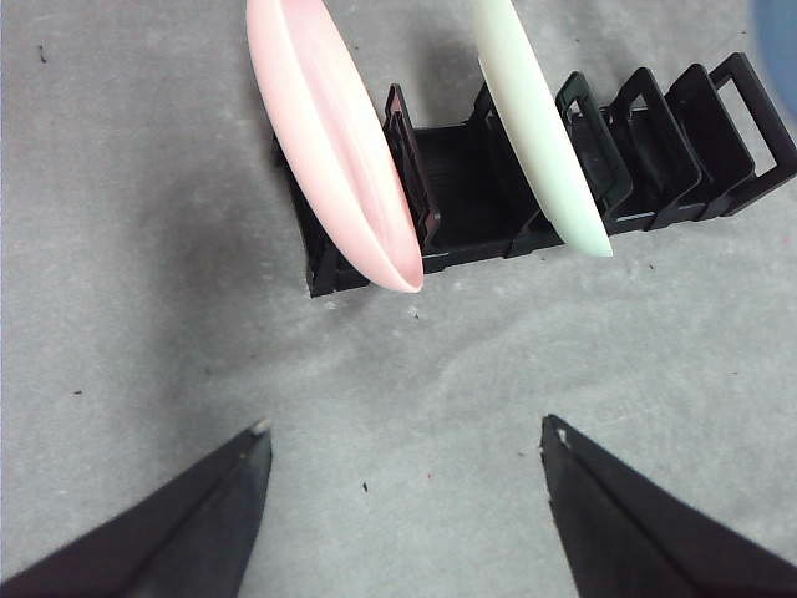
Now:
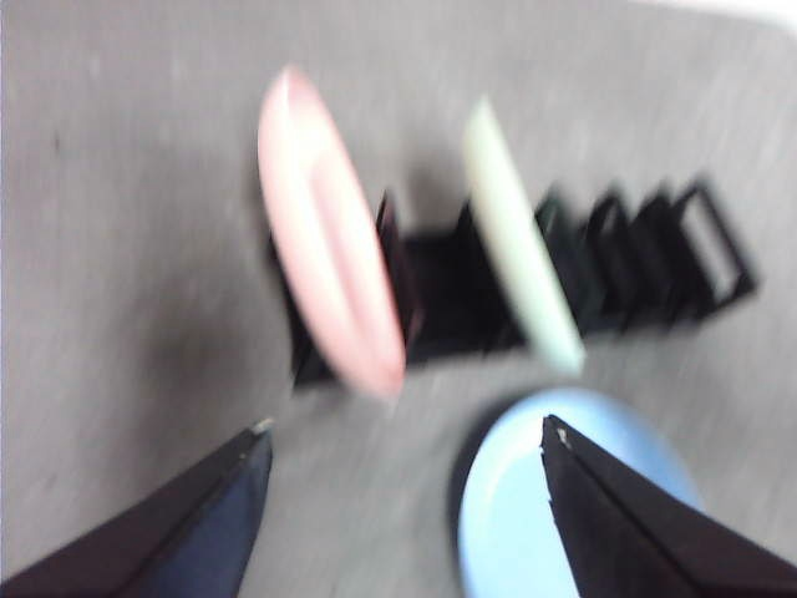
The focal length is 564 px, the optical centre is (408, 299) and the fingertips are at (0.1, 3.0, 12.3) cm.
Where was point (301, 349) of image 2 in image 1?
[316, 255]
